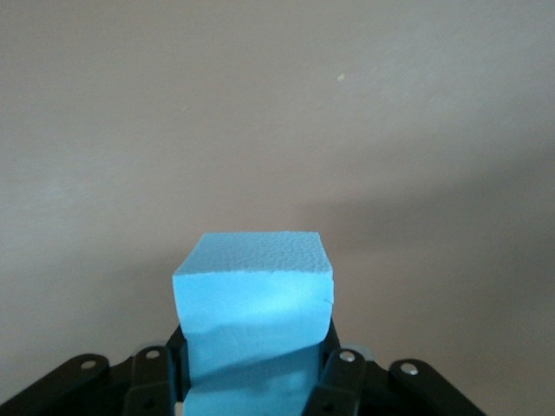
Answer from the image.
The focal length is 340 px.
Input: camera to the spot at pixel (85, 317) distance pls
Output: About 32.4 cm
Input: Tell me whether the spot at pixel (116, 214) is closer to the camera than the blue block @ (253, 295). (yes/no)
Output: No
Input: I want to know how far the spot at pixel (13, 100) is from the camera.
Output: About 29.8 cm
Input: Camera-to-spot at pixel (128, 18) range?
Output: About 29.6 cm
Input: how far away is the spot at pixel (401, 372) from the camera in this shot
Output: About 10.7 cm
Input: Which is nearest the camera out of the spot at pixel (291, 321) and the spot at pixel (42, 117)?
Output: The spot at pixel (291, 321)
